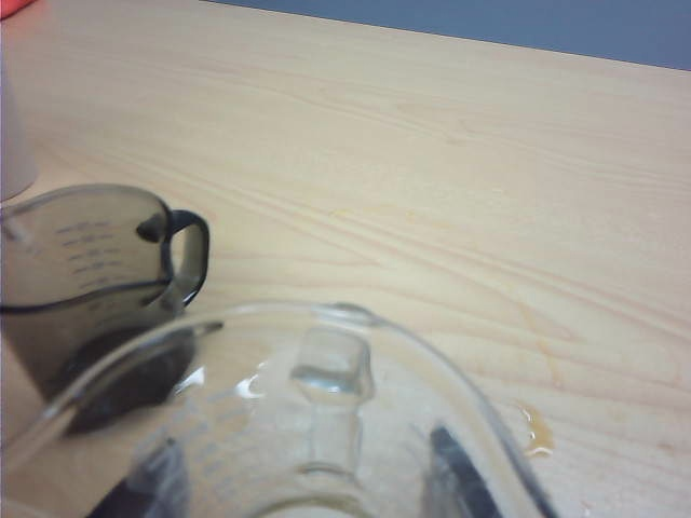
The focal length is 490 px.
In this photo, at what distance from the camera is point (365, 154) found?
30.9 cm

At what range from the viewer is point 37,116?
34.2 centimetres

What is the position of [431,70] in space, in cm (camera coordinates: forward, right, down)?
(42.8, 6.9, -16.2)

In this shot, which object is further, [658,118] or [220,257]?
[658,118]

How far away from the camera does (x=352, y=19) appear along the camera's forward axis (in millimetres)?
539

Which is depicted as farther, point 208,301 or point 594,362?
point 208,301

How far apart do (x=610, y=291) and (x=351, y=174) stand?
5.89 inches

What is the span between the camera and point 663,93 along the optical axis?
0.396m

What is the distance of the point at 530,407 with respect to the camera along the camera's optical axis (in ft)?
0.553

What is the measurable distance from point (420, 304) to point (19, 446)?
147 mm

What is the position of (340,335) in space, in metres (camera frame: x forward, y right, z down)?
(0.184, -0.004, 0.029)

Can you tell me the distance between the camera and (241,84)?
395 millimetres

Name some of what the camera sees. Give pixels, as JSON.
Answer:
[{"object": "clear cup", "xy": [324, 432]}]

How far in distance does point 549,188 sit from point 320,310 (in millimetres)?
162

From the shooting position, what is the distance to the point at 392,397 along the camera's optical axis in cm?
16.4

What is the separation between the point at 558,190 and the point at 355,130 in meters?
0.137

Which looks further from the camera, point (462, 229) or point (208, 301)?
point (462, 229)

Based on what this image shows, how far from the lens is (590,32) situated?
454mm
